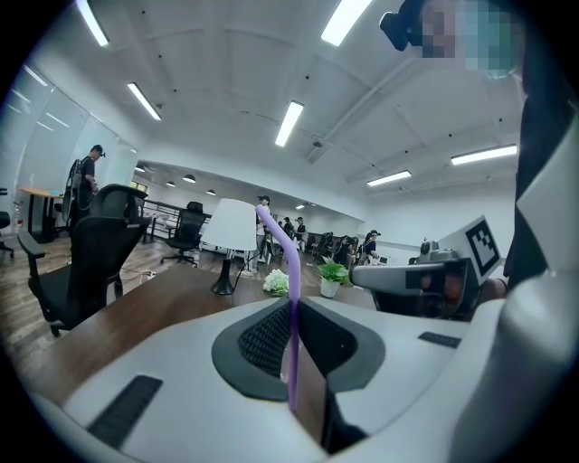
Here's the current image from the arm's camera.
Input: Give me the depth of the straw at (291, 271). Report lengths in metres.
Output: Roughly 0.10 meters.
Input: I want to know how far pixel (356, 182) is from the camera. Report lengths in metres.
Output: It's 4.50 meters away.
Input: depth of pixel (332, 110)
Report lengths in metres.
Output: Its depth is about 2.22 meters.
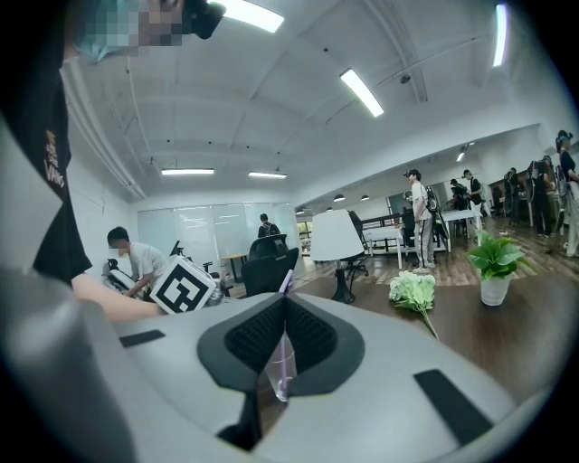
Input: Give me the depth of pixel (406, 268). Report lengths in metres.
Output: Roughly 1.99 meters.
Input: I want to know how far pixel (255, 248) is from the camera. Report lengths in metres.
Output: It's 0.92 meters away.
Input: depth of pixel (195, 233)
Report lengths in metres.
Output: Its depth is about 3.56 meters.
